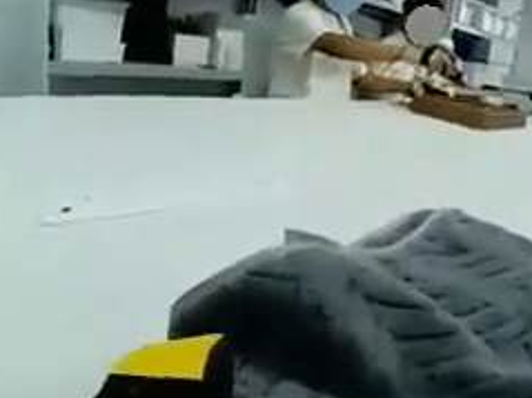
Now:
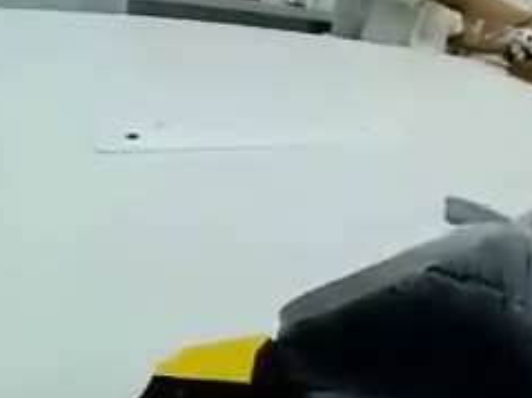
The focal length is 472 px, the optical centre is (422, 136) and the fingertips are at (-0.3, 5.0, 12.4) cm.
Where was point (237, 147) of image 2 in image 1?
[152, 209]
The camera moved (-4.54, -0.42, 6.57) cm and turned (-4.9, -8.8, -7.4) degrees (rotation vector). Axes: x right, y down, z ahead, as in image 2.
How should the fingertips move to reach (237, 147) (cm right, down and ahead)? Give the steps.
In image 1: (152, 209)
Lens distortion: too large to triangulate
Depth ≈ 34.4 cm
Right of the camera ≈ -14.3 cm
Down from the camera ≈ 0.9 cm
From the fingertips = (right, down, depth) - fingertips = (-14.3, 0.9, 34.4) - (-0.3, 5.0, 12.4) = (-14.0, -4.1, 22.0) cm
Between the fingers? no
